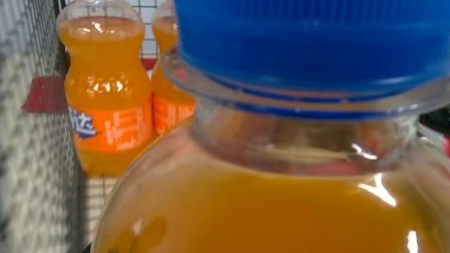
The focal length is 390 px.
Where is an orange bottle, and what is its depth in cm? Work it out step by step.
Position in the image: (101, 29)
Opposite edges: (70, 69), (139, 59)
Size in pixels = √((139 - 70)² + (69 - 59)²) = 70 px
Real size ≈ 4.8 cm
Distance = focal length × real size / size in pixels = 390 × 4.8 / 70 = 26.7 cm
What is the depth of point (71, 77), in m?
0.27
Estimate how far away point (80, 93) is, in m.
0.27
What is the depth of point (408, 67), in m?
0.06
